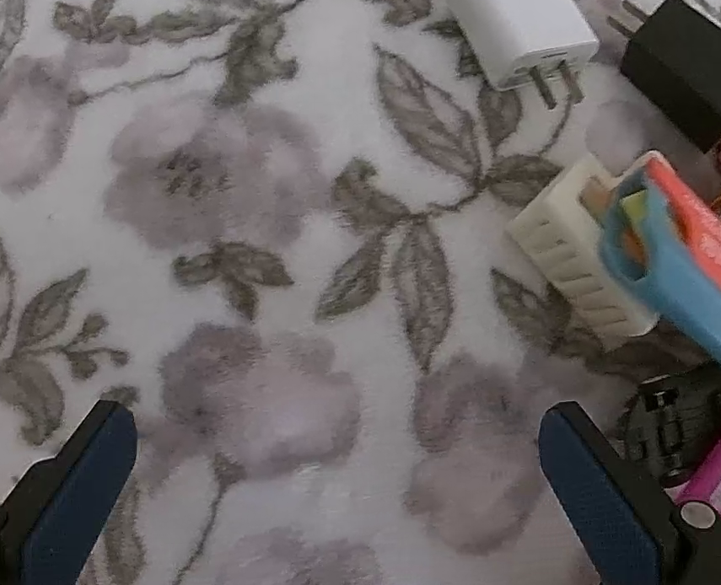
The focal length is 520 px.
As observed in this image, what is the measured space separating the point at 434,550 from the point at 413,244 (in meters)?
0.097

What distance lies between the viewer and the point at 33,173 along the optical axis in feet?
0.511

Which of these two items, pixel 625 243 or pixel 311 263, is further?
pixel 311 263

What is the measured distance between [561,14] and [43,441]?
22.7cm

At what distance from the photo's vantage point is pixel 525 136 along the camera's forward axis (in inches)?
6.65

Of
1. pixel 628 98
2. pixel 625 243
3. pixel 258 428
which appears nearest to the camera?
pixel 625 243

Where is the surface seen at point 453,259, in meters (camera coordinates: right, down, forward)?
(0.029, -0.010, 0.161)

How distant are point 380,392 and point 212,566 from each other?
0.252 feet

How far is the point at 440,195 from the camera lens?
163 mm

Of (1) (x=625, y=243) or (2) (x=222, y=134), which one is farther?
(2) (x=222, y=134)

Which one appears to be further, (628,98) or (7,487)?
(628,98)

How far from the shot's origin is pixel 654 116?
17.5cm

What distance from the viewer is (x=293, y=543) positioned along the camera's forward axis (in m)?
0.144

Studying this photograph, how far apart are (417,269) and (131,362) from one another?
3.68 inches

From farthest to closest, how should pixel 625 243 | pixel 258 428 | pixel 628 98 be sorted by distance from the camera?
1. pixel 628 98
2. pixel 258 428
3. pixel 625 243

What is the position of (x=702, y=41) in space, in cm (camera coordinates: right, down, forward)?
(13.1, -9.2, 14.8)

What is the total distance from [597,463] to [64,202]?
0.173 m

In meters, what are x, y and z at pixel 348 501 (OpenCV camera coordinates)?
(-0.003, 0.063, 0.148)

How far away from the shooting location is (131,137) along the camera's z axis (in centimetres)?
16.0

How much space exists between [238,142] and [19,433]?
0.408 ft

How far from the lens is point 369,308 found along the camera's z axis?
0.156 metres

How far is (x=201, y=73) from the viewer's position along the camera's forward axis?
0.165 meters

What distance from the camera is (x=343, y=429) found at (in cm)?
15.1
